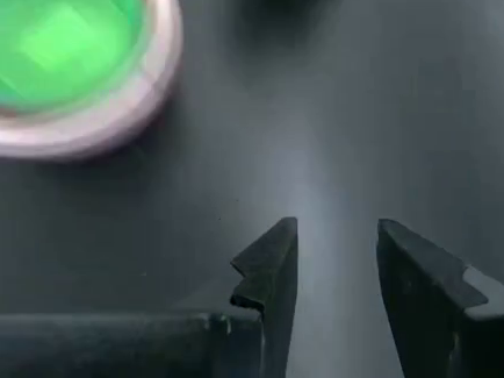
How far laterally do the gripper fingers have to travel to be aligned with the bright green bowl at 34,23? 21.2 cm to the left
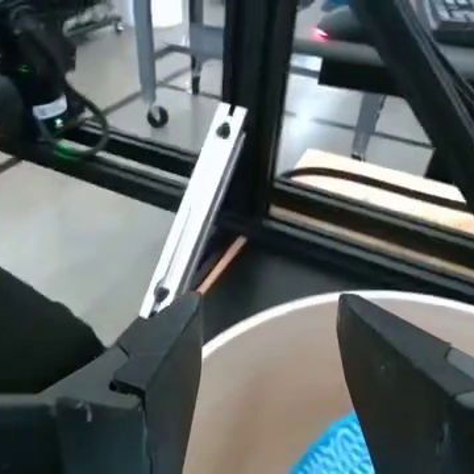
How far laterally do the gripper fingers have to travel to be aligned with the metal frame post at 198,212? 2.7 cm to the left
